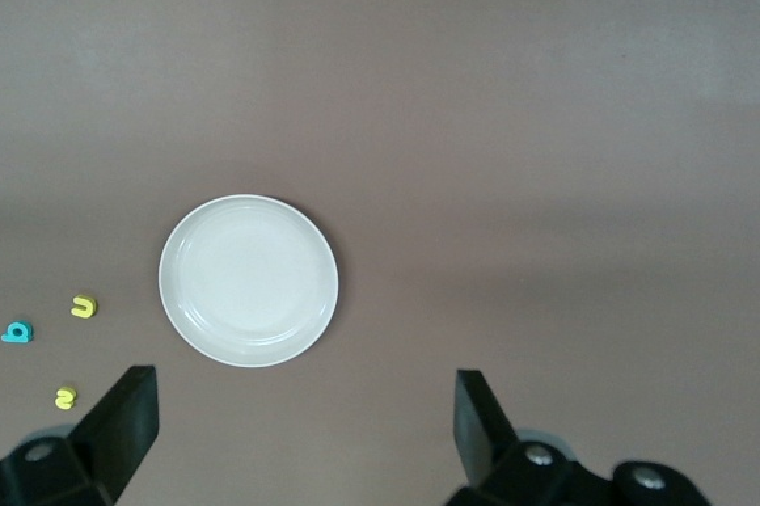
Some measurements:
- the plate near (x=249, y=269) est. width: 0.198m
